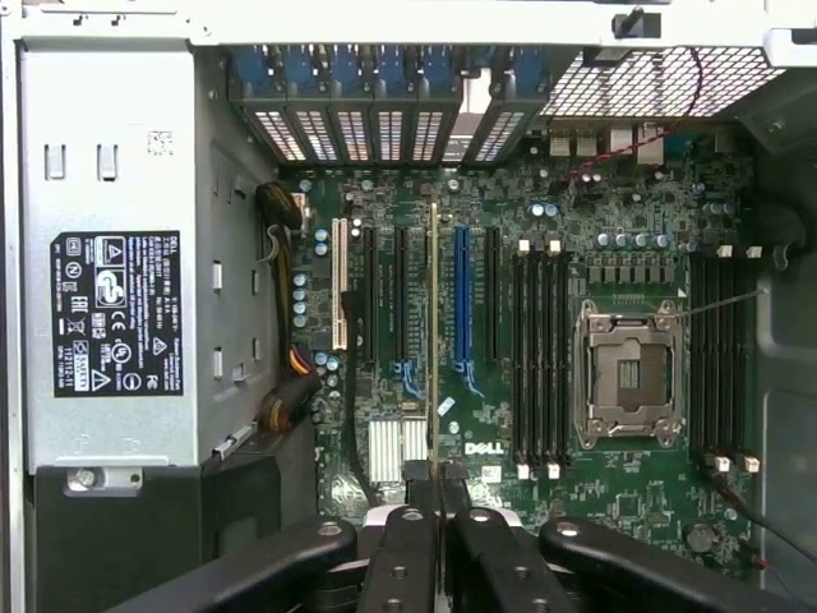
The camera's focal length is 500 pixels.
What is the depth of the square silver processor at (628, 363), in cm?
34.0
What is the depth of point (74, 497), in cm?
19.2
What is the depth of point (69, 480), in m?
0.19
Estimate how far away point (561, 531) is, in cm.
9.6
